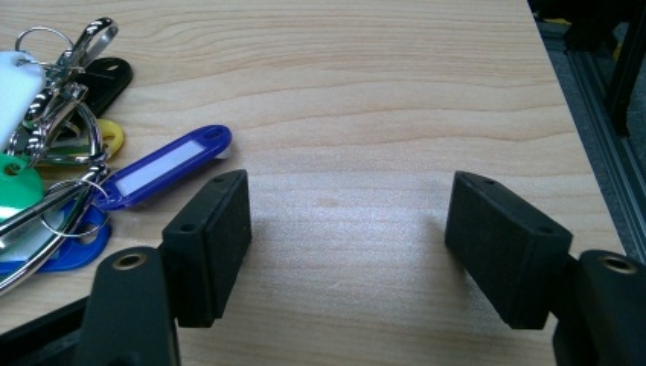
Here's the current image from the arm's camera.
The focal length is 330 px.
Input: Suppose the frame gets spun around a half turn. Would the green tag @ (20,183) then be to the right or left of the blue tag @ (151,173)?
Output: right
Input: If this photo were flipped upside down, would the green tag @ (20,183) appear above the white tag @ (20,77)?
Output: yes
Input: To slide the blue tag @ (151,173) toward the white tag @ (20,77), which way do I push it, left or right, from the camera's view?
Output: left
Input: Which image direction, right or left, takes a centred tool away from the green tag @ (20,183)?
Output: right
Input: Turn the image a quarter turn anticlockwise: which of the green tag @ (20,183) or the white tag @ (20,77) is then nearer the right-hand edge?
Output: the green tag
